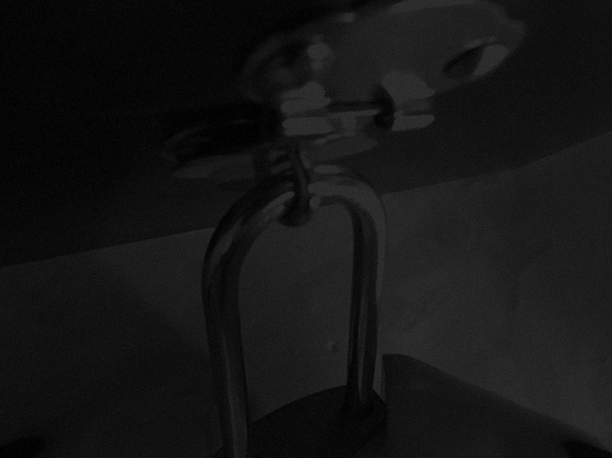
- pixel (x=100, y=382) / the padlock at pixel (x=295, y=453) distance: 0.039 m.
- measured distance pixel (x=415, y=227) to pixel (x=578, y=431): 0.070 m.
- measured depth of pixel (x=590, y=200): 0.168 m.
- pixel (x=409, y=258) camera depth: 0.130 m.
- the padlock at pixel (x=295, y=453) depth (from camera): 0.079 m.
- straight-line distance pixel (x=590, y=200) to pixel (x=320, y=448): 0.135 m.
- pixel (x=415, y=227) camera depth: 0.133 m.
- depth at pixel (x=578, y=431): 0.069 m.
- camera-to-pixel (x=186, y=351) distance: 0.100 m.
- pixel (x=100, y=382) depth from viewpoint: 0.092 m.
